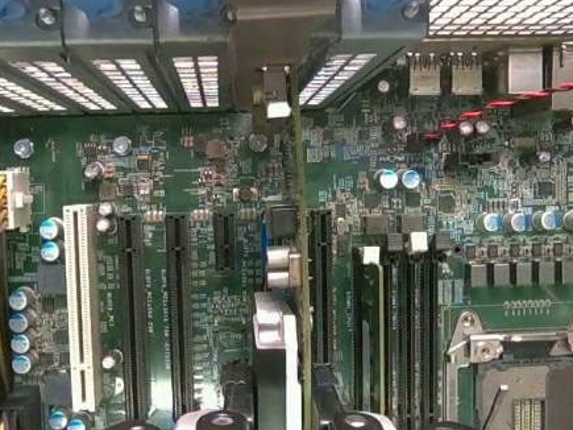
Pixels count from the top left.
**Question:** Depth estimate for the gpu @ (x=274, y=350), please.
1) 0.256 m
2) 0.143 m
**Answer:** 2

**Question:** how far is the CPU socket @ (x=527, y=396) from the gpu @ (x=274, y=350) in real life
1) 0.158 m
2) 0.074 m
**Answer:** 1

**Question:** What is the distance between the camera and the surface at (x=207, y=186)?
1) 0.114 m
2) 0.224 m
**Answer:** 2

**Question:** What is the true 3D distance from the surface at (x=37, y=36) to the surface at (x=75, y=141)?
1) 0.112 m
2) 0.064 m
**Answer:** 1

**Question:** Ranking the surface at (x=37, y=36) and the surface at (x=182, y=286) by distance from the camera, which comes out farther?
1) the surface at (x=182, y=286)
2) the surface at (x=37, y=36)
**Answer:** 1

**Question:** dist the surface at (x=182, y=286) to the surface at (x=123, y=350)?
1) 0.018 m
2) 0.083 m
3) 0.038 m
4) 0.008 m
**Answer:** 3

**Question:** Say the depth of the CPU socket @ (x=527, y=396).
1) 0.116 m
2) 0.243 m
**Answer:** 2

